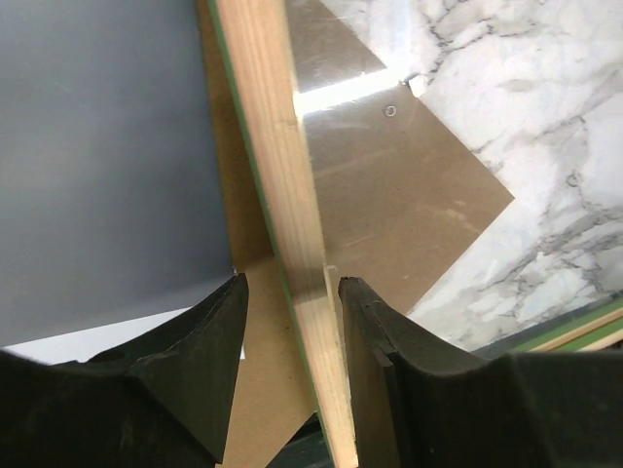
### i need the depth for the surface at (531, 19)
14.7 cm

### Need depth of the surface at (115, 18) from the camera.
10.2 cm

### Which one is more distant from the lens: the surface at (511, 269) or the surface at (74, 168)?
the surface at (511, 269)

